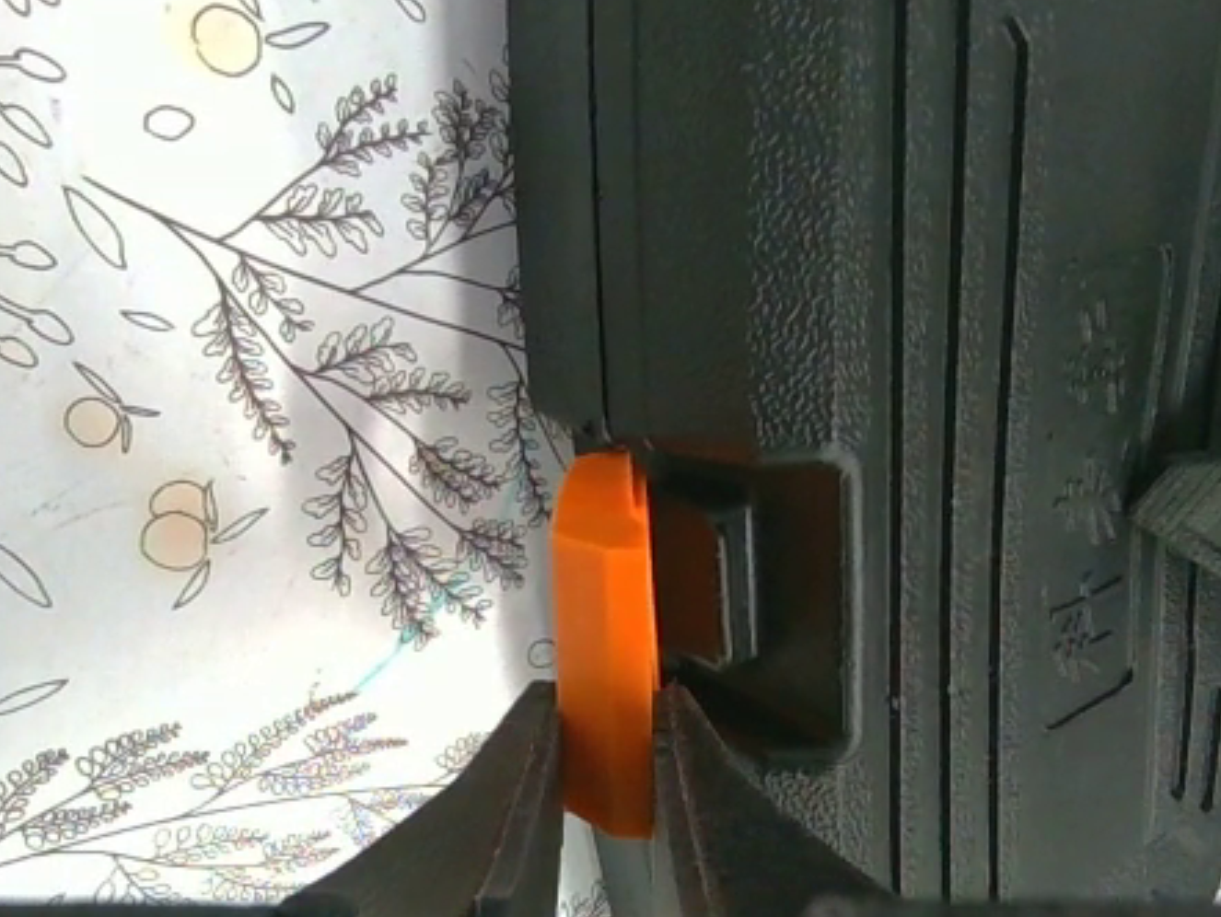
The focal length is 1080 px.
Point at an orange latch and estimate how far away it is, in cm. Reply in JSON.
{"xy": [603, 581], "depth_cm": 12.4}
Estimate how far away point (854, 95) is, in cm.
12.5
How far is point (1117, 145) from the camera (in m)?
0.157
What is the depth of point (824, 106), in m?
0.124
